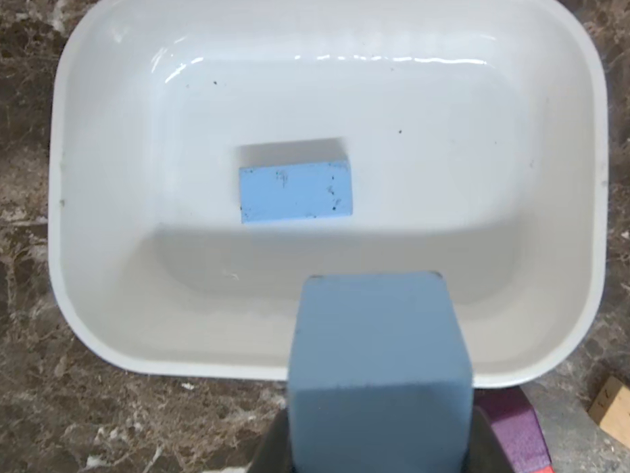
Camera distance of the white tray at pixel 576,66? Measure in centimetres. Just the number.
17.9
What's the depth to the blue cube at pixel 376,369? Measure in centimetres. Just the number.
7.6
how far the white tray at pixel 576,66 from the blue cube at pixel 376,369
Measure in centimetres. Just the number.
17.2
